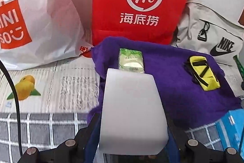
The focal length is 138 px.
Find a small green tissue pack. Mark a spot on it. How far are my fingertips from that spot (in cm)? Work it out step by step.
Where the fingertips would meet: at (130, 117), depth: about 13.1 cm
Small green tissue pack: at (131, 61), depth: about 28.6 cm
Ahead = object depth - fingertip depth = 28.6 - 13.1 = 15.5 cm
Right of the fingertips: about 0.1 cm
Down from the fingertips: about -7.6 cm
Distance = sqrt(ahead^2 + right^2 + down^2) = sqrt(15.5^2 + 0.1^2 + (-7.6)^2) = 17.3 cm
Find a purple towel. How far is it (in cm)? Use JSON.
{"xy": [169, 87], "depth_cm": 29.9}
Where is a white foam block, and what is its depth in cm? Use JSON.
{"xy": [131, 114], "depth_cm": 10.4}
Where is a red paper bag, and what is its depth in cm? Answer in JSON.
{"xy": [140, 4], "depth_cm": 27.6}
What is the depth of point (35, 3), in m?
0.147
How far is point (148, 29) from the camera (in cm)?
33.4
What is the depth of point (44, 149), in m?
0.164
